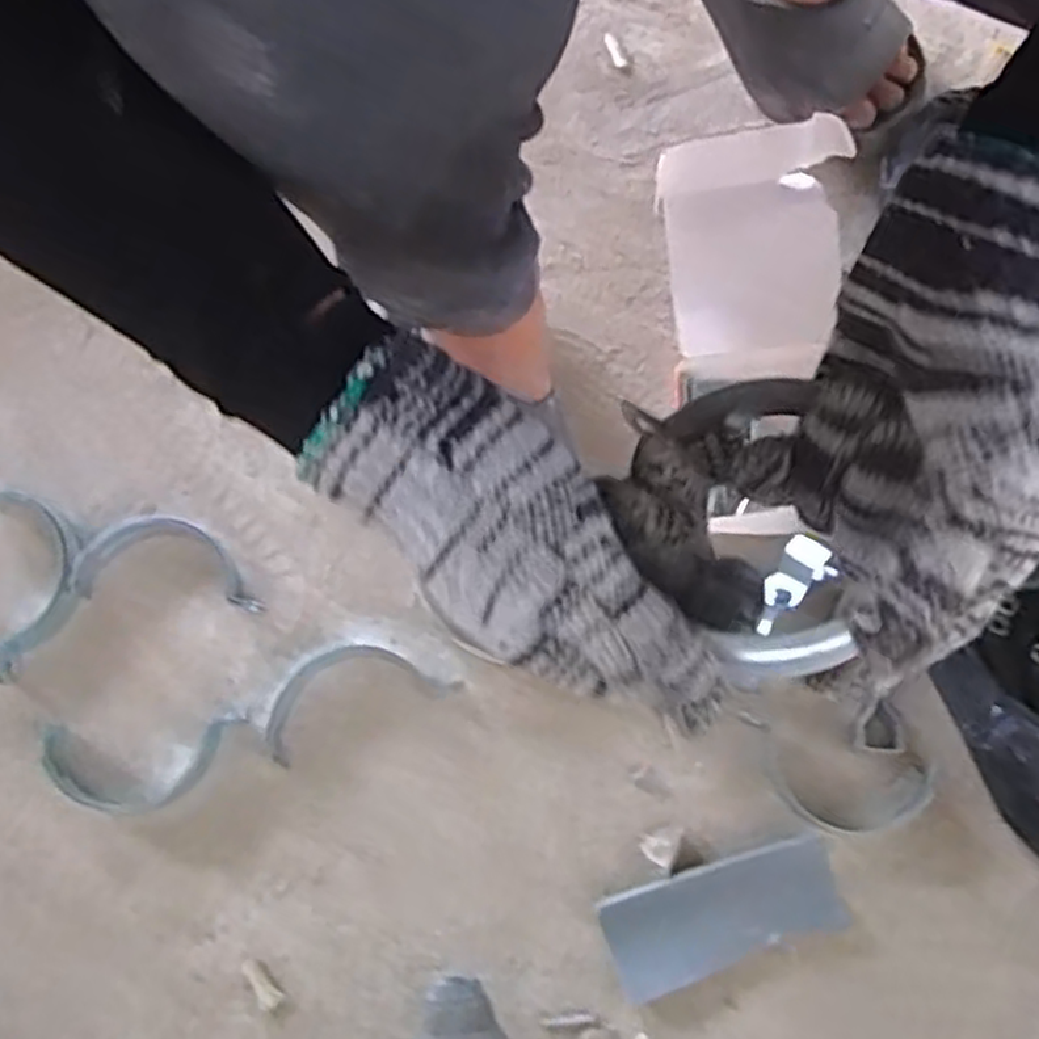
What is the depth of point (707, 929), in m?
0.52
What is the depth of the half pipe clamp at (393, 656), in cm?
56.0
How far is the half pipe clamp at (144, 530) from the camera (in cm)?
58.2
